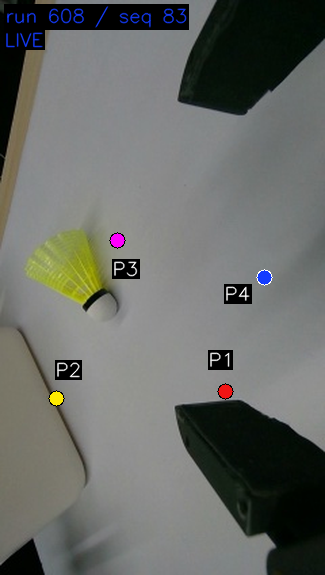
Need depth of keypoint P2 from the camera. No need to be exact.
376 millimeters or so.
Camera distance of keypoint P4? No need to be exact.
The depth is 173 millimeters.
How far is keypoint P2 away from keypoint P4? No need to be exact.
Around 319 millimeters.
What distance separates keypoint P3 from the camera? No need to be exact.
That's 259 millimeters.
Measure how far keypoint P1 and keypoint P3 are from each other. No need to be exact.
Straight line: 151 millimeters.
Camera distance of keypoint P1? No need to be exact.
Keypoint P1 sits about 202 millimeters away.
